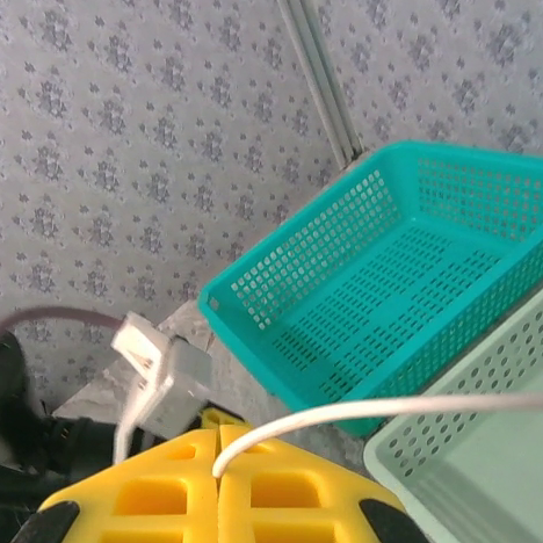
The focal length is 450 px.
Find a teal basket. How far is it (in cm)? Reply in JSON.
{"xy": [375, 284], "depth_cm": 57.0}
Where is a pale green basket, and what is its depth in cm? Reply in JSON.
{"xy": [491, 482], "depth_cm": 35.9}
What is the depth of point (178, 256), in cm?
79.5
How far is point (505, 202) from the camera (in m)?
0.488
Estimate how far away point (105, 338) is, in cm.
78.1
